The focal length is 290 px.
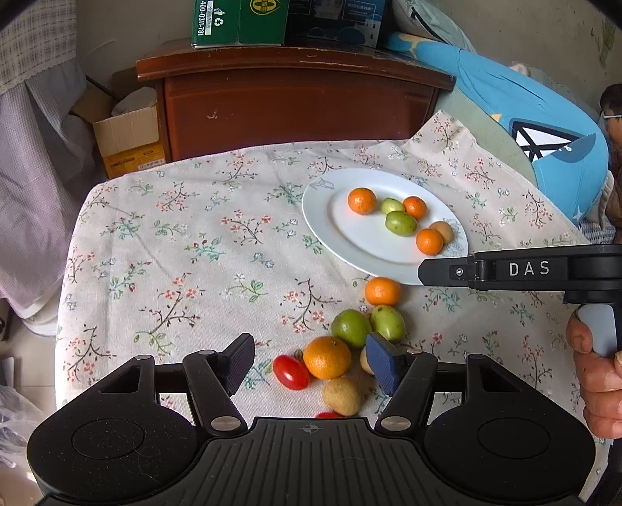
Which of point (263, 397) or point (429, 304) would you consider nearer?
point (263, 397)

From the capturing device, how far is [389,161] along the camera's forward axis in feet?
1.465

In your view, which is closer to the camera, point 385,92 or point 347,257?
point 347,257

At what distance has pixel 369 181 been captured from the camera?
1.251ft

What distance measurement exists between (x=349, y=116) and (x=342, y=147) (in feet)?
0.181

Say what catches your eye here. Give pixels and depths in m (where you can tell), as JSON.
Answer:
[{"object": "tan fruit", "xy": [342, 396], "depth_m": 0.180}, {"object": "green carton", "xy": [239, 21]}, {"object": "cherry tomato", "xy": [290, 372], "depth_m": 0.195}, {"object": "floral tablecloth", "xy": [186, 249], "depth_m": 0.276}, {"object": "wooden cabinet", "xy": [295, 104], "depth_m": 0.369}, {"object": "tangerine", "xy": [326, 357], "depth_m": 0.195}]

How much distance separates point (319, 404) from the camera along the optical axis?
19.6cm

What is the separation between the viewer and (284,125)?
0.391m

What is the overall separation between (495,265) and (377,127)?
1.323 feet

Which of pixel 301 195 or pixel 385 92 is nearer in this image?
pixel 301 195

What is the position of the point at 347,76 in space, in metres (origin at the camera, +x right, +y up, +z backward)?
(0.052, 0.278, -0.353)

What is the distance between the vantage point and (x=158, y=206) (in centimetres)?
31.3

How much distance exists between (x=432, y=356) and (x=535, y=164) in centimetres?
37.8

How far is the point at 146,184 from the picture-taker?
33.2 cm

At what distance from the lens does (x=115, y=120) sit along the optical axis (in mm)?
369

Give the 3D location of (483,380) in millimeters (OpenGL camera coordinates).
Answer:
(56, -36, -77)

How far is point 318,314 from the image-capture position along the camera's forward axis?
0.248 m

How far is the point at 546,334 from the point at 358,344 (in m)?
0.244
